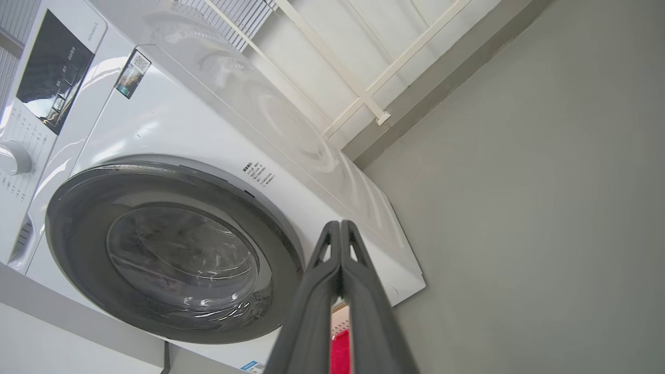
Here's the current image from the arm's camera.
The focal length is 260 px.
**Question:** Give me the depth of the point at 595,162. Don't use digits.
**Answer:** Fifty centimetres

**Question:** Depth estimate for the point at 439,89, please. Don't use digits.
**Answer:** One hundred twelve centimetres

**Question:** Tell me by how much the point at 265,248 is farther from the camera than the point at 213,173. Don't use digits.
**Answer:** Seven centimetres

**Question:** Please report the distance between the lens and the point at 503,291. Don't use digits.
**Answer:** Forty-nine centimetres

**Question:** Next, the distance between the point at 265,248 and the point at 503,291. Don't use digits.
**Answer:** Forty-seven centimetres

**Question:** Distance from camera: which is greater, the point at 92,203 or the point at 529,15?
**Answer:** The point at 529,15

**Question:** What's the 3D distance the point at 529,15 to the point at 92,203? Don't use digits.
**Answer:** One hundred fifty-one centimetres

